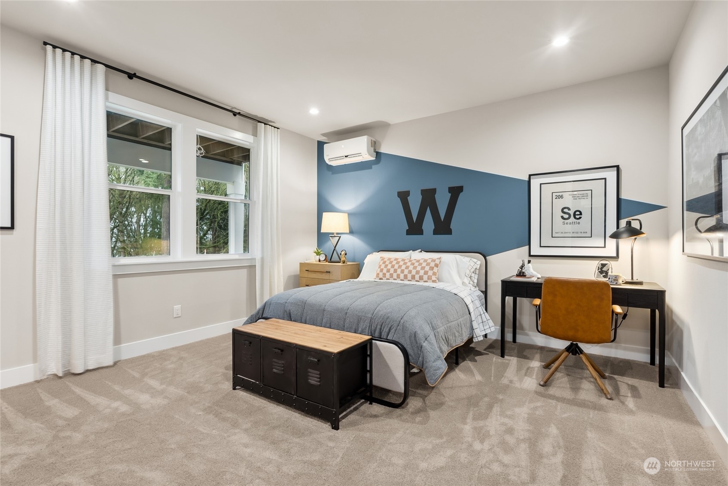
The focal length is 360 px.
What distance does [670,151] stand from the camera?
3080 millimetres

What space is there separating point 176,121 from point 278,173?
132cm

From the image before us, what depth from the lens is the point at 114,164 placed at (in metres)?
3.31

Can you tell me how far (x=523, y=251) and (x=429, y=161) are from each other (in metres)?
1.56

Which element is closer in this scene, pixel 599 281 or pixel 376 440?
pixel 376 440

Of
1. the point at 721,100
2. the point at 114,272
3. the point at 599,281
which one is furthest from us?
the point at 114,272

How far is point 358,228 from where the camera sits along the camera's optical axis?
5.07m

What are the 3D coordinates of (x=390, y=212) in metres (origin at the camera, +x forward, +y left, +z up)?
(4.77, -0.36, 0.41)

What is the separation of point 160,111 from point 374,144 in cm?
251

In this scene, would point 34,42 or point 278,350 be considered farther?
point 34,42

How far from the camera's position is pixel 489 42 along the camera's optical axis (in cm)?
278

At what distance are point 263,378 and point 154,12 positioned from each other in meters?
2.59

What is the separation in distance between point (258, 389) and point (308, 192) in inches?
132

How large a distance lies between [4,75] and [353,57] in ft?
8.48

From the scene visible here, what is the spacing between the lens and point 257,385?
247 centimetres

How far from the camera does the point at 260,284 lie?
442 cm

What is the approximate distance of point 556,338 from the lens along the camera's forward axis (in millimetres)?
2627

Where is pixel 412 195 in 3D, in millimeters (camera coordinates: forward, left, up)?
(4574, -622, 613)

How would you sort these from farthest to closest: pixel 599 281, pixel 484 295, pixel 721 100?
pixel 484 295
pixel 599 281
pixel 721 100

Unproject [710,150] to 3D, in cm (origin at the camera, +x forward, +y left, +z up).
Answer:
(193, -187, 50)

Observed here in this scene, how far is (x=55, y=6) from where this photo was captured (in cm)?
237

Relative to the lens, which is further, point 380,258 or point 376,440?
point 380,258

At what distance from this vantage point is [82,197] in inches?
115
